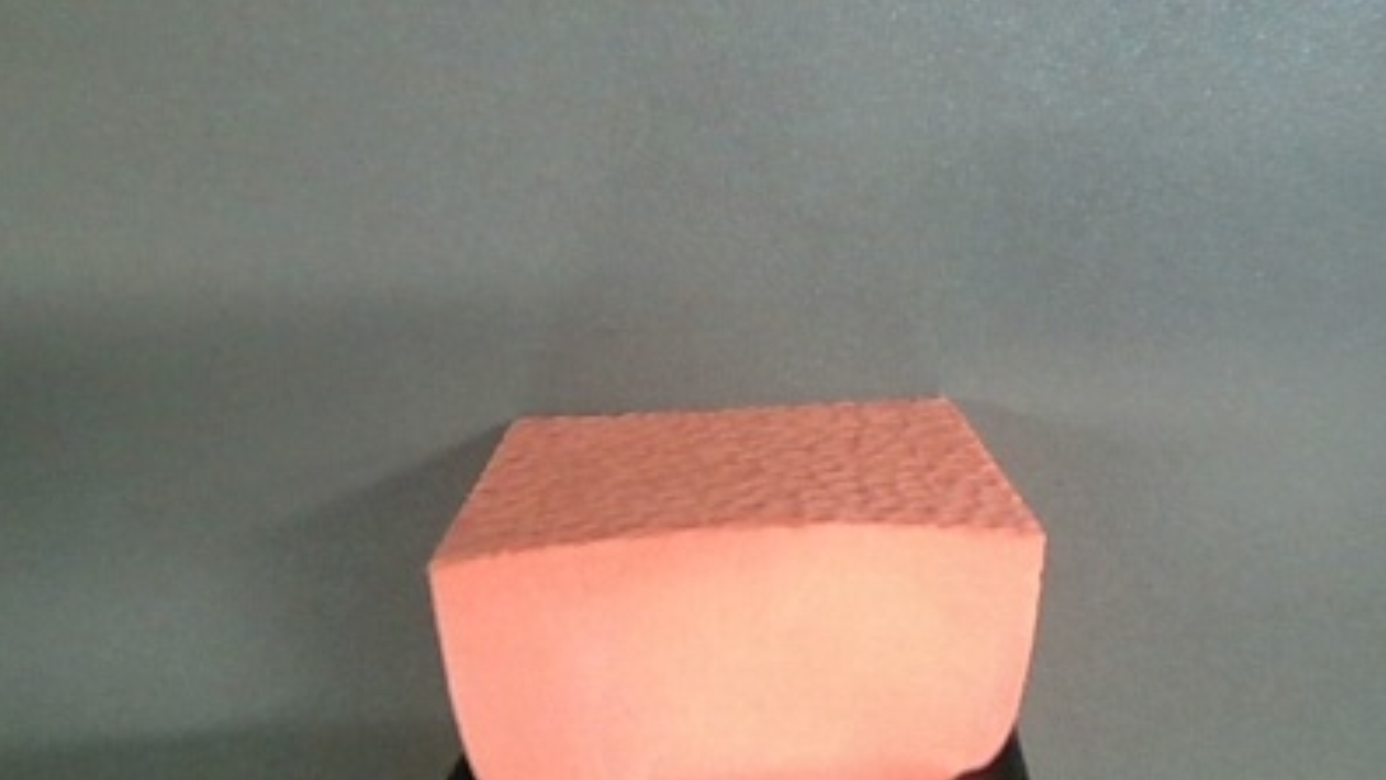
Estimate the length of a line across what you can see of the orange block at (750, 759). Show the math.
True size ≈ 5.3 cm
Edges: (476, 773), (1000, 748)
Apparent size = √((1000 − 476)² + (773 − 748)²) = 525 px
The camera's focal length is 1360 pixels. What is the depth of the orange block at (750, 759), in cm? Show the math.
Distance = focal length × true size ÷ apparent size = 1360 × 5.3 ÷ 525 = 13.7 cm
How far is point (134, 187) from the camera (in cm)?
18.2
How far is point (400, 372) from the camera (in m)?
0.188
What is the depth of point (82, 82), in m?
0.180
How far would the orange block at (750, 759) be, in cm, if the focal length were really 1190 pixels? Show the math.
Distance = focal length × true size ÷ apparent size = 1190 × 5.3 ÷ 525 = 12.0 cm
